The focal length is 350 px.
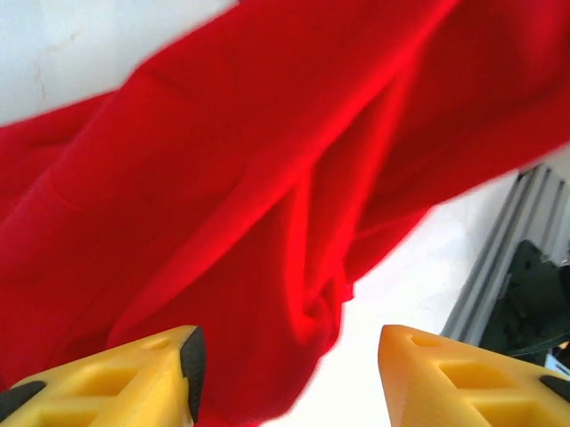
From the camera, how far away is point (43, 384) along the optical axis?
0.209 ft

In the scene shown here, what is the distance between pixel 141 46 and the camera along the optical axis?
15.11 inches

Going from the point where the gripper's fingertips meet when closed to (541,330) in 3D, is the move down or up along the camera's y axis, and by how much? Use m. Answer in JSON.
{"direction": "down", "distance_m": 0.091}

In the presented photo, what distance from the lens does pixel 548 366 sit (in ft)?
1.26

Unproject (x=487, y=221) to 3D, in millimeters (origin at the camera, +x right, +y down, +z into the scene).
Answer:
(269, 12, 463)

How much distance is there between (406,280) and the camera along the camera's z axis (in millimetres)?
364

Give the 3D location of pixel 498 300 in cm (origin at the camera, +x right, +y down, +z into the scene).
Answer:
(24.6, 10.1, 40.2)

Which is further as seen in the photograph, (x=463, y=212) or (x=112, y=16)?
(x=463, y=212)

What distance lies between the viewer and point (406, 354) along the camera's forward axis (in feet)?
0.24

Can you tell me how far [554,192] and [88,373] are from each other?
690 millimetres

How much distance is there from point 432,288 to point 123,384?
35.8 cm

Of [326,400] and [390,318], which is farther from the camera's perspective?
[390,318]

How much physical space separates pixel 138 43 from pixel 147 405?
0.42 metres

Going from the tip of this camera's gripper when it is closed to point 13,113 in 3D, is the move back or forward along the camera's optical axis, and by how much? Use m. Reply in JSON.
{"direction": "forward", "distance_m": 0.201}

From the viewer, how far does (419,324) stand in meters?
0.34

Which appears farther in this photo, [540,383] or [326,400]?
[326,400]

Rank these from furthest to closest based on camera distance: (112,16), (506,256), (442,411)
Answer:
(506,256)
(112,16)
(442,411)

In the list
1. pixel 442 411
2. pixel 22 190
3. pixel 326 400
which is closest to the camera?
pixel 442 411

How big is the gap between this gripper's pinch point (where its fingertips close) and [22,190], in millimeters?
230

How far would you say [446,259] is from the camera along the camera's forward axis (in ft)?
1.31

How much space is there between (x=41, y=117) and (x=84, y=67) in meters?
0.10

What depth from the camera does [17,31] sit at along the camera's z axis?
0.33m

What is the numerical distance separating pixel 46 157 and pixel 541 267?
54.8 centimetres

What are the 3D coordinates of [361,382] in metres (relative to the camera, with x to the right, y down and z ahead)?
(0.064, 0.144, 0.294)

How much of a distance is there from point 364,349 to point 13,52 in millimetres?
421

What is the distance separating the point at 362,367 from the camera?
301mm

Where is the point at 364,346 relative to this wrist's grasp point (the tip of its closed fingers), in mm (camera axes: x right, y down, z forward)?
(69, 84, 218)
